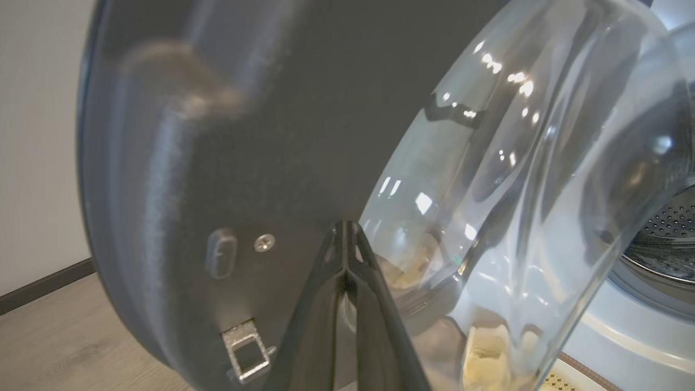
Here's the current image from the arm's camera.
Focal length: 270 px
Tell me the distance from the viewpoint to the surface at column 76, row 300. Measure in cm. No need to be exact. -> 59 cm.
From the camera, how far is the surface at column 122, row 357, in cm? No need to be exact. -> 51 cm.
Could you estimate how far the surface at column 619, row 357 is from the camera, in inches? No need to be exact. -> 15 in.
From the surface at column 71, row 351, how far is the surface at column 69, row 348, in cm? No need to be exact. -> 1 cm.
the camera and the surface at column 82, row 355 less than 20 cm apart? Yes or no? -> No.
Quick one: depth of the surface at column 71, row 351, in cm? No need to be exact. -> 50 cm.
